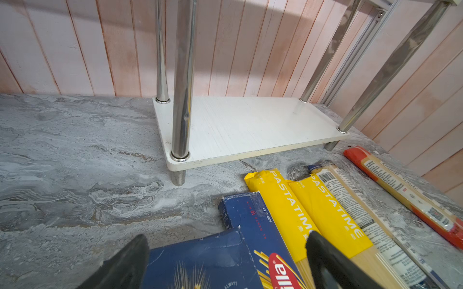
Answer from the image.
if the hand moves 30 centimeters straight ahead, does it still fall short of the wide Barilla box at 243,209
A: Yes B: No
B
To grab the wide Barilla box at 243,209, do I steer left or right?
A: right B: left
A
